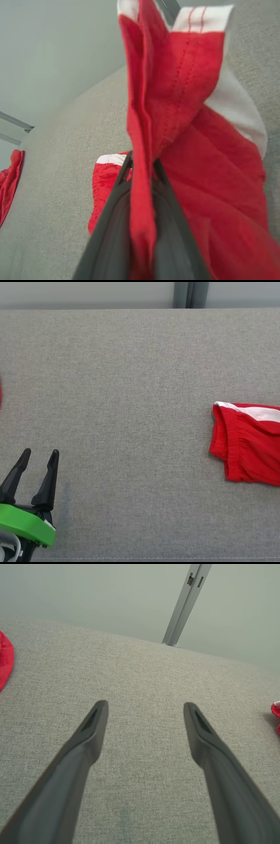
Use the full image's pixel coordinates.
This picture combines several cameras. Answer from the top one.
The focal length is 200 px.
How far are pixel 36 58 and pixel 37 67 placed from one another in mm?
42

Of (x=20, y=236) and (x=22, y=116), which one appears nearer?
(x=20, y=236)

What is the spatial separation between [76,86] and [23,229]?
594mm

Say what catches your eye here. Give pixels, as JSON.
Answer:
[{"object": "red cloth", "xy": [182, 78]}]

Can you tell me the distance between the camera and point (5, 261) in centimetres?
37.3

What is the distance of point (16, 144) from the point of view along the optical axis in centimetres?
100.2

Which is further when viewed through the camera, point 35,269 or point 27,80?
point 27,80

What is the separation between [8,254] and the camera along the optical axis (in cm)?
37.4

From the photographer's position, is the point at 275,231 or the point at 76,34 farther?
the point at 76,34

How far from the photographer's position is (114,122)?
304 millimetres

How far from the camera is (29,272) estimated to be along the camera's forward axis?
11.99 inches

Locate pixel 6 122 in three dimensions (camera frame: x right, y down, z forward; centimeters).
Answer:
(-69.5, -9.3, 99.2)

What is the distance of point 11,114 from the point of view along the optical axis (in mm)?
992

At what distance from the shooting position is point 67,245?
264 mm

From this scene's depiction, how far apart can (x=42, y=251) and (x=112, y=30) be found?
593 mm

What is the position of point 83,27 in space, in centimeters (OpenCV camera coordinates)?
(-17.2, -34.3, 58.3)

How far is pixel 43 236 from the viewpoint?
1.015 ft

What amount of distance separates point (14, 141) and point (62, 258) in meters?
0.935
